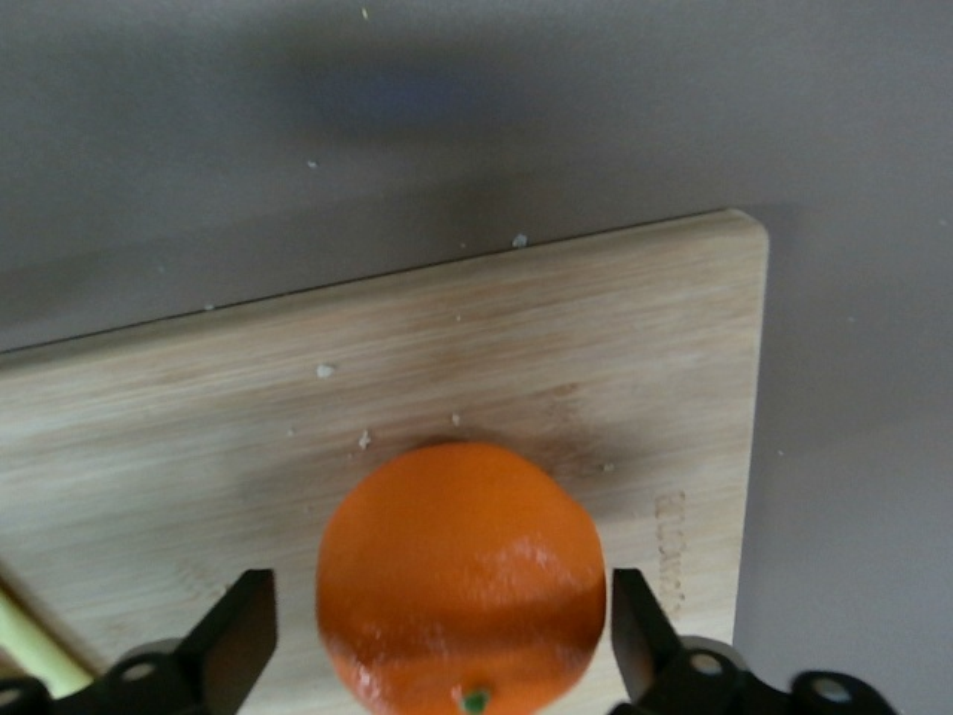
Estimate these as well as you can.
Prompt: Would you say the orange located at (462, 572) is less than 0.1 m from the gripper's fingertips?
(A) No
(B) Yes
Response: B

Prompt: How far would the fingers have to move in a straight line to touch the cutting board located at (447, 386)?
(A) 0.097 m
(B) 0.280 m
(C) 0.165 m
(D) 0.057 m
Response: D

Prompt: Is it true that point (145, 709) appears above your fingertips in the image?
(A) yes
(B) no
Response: B

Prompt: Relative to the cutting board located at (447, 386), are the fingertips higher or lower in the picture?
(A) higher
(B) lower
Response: B

